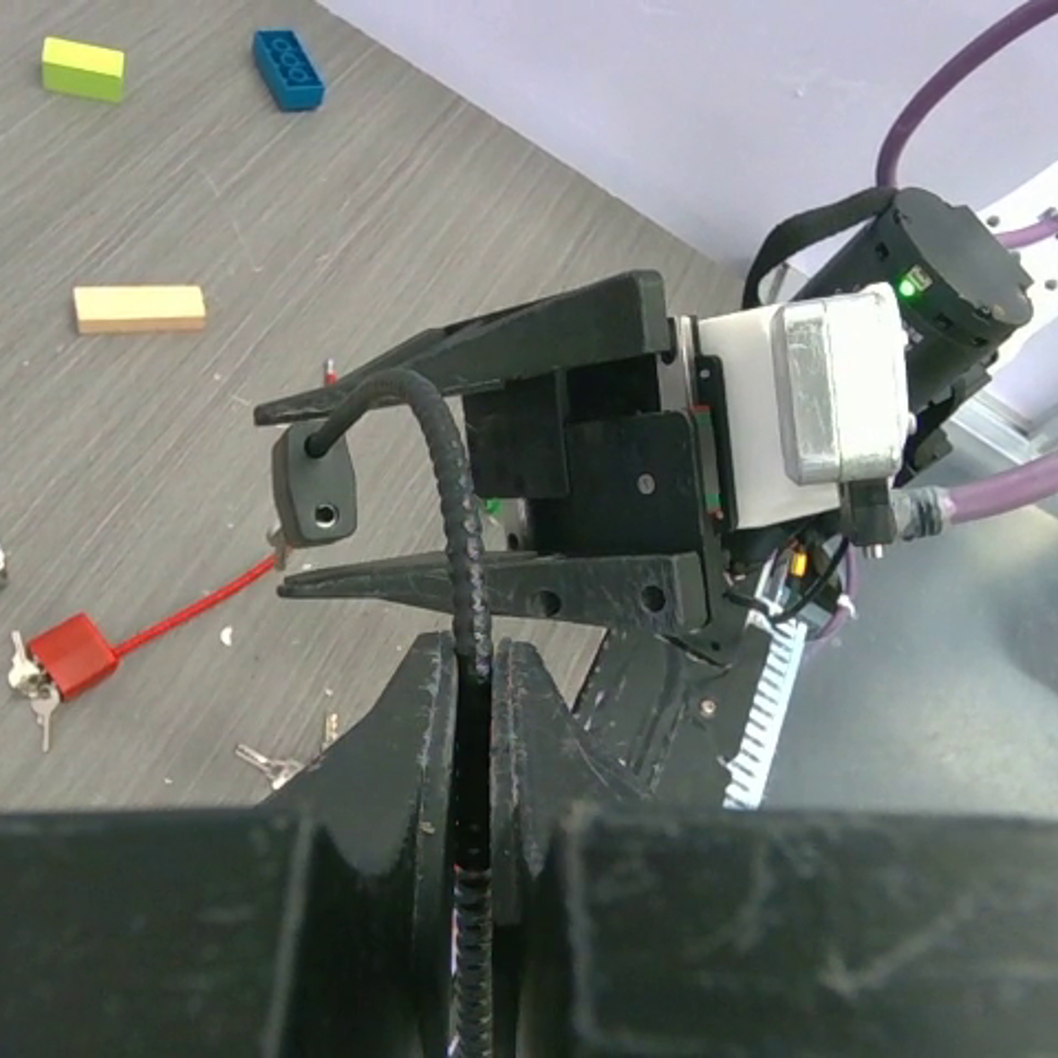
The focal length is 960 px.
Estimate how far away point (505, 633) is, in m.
0.580
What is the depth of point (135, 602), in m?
0.510
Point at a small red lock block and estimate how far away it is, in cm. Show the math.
Pixel: (73, 651)
Endpoints: (55, 626), (94, 685)
Span in pixels = sqrt((94 - 55)**2 + (685 - 626)**2) = 71 px
Physical span ~ 3.5 cm
Distance = focal length * physical span / span in pixels = 960 * 3.5 / 71 = 47.3 cm
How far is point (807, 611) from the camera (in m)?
0.666
